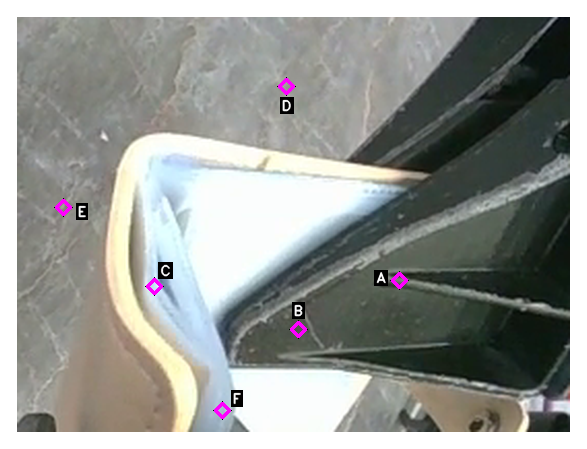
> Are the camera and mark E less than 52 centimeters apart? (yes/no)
yes
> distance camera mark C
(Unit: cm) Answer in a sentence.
I'd say 12.8 centimeters.
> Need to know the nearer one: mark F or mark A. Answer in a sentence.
Pretty sure it's mark F.
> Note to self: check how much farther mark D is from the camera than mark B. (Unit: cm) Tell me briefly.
Around 24.5 centimeters, I think.
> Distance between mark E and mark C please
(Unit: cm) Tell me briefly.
About 18.5 centimeters, straight-line.
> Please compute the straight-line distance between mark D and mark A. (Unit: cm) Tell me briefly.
Around 25.4 centimeters, point to point.
